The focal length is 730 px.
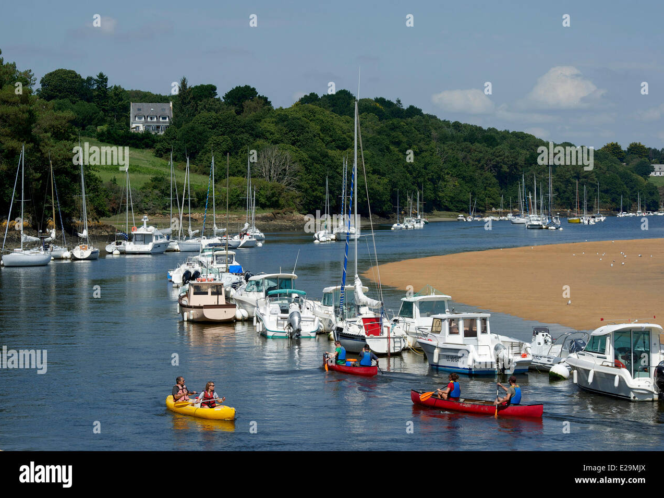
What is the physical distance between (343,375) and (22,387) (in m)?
14.9

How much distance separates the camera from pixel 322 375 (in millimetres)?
35281

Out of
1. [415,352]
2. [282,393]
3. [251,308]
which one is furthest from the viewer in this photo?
[251,308]

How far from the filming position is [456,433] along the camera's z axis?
26670mm

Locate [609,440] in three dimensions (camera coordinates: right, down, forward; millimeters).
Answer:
(9532, 6594, 25200)

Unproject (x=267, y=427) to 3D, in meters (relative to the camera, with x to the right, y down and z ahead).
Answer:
(-2.37, 6.62, 27.16)

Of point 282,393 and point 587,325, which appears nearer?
point 282,393

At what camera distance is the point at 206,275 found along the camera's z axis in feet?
208

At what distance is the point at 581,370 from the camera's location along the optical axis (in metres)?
31.5

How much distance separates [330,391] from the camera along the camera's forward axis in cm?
3237

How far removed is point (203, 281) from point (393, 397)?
79.6 ft

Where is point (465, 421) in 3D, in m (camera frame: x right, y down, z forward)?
(5.08, 6.58, 28.04)

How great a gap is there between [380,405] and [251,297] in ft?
78.1

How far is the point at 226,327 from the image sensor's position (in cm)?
5053

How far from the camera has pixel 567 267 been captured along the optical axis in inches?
3090

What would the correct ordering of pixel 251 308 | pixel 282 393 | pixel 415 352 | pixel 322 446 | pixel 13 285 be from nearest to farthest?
1. pixel 322 446
2. pixel 282 393
3. pixel 415 352
4. pixel 251 308
5. pixel 13 285

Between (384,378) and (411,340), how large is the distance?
6125 millimetres

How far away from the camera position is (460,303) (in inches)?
2154

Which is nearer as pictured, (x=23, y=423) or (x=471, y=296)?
(x=23, y=423)

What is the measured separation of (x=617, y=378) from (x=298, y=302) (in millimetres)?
22838

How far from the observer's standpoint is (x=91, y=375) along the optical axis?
118 feet

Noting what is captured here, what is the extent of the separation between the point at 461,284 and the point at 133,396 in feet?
132

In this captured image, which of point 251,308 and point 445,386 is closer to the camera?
point 445,386
